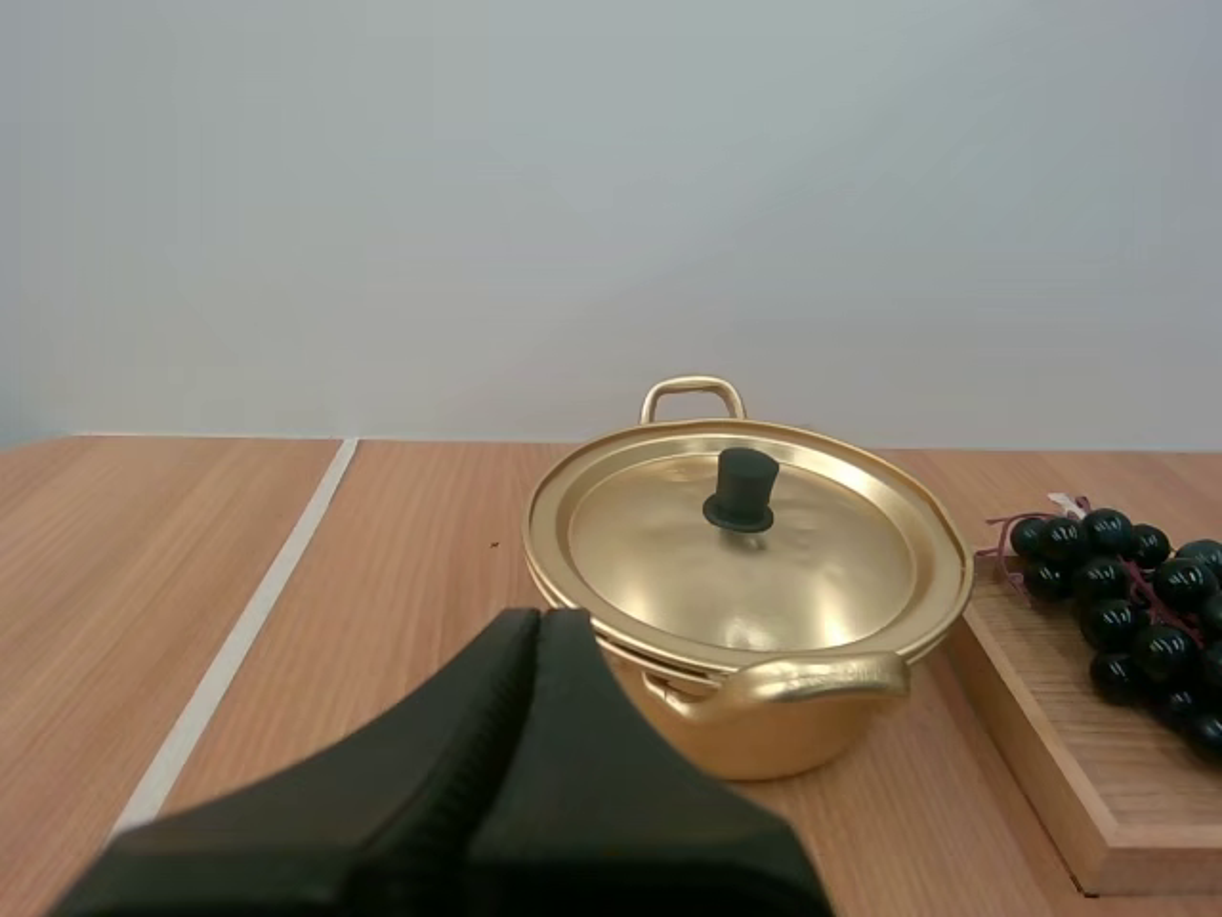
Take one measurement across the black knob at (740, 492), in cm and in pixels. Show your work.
Physical size ≈ 3.1 cm
Edge pixels: (736, 529), (745, 448)
Apparent size = sqrt((745 - 736)^2 + (529 - 448)^2) = 81 px
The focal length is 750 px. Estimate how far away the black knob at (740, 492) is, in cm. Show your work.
Depth = focal length * physical size / apparent size = 750 * 3.1 / 81 = 28.7 cm
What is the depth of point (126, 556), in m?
0.372
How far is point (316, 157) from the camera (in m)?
0.403
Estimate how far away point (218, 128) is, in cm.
39.4
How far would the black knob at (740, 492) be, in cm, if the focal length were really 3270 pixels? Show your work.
Depth = focal length * physical size / apparent size = 3270 * 3.1 / 81 = 125.1 cm
